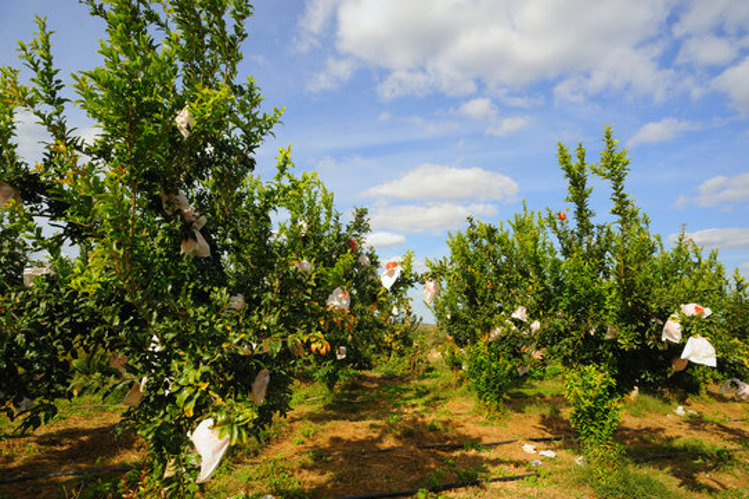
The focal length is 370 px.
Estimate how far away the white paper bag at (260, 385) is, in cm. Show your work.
Opposite edges: (264, 368), (255, 404)
True span ≈ 29.7 cm
Span in the image = sqrt((264 - 255)^2 + (404 - 368)^2) = 37 px
Distance from the camera = focal length * true span / span in the image = 370 * 29.7 / 37 = 297.0 cm
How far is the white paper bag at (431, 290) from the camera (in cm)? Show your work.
Opposite edges: (431, 279), (431, 304)
True span ≈ 31.4 cm
Span in the image = 304 - 279 = 25 px
Distance from the camera = focal length * true span / span in the image = 370 * 31.4 / 25 = 464.7 cm
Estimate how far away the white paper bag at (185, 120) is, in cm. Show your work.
Opposite edges: (179, 111), (189, 135)
True span ≈ 20.6 cm
Span in the image = sqrt((189 - 179)^2 + (135 - 111)^2) = 26 px
Distance from the camera = focal length * true span / span in the image = 370 * 20.6 / 26 = 293.2 cm
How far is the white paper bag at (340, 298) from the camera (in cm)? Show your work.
Opposite edges: (326, 301), (350, 301)
True span ≈ 21.4 cm
Span in the image = 350 - 326 = 24 px
Distance from the camera = focal length * true span / span in the image = 370 * 21.4 / 24 = 329.9 cm
